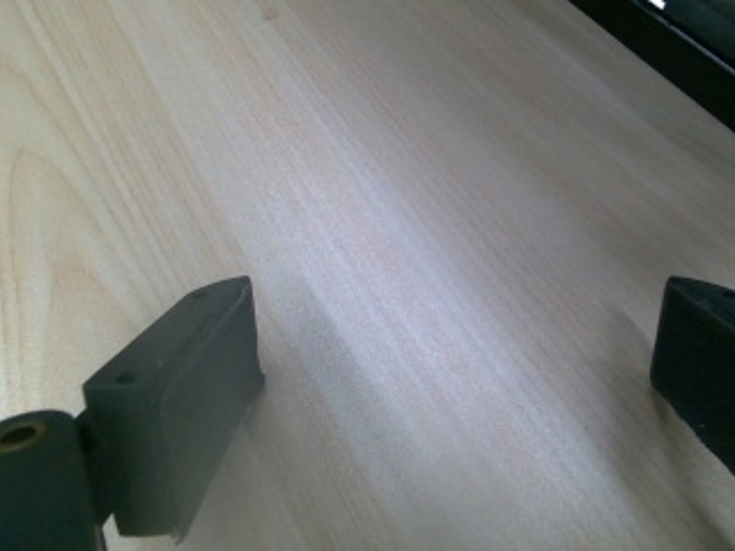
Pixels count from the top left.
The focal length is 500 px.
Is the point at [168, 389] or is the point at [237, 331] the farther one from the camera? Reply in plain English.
Looking at the point at [168, 389] and the point at [237, 331], the one further back is the point at [237, 331].
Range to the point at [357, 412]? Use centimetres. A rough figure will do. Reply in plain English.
The point at [357, 412] lies at roughly 10 cm from the camera.
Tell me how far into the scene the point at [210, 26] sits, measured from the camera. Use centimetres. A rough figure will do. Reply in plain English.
The camera is separated from the point at [210, 26] by 16 cm.
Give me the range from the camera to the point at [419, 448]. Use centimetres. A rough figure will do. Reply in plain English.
From the lens, the point at [419, 448] is about 10 cm away.
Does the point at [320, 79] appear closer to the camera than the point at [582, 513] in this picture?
no
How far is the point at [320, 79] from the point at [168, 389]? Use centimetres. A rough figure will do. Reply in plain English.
Measured in 3D, the distance from the point at [320, 79] to the point at [168, 389] is 11 cm.
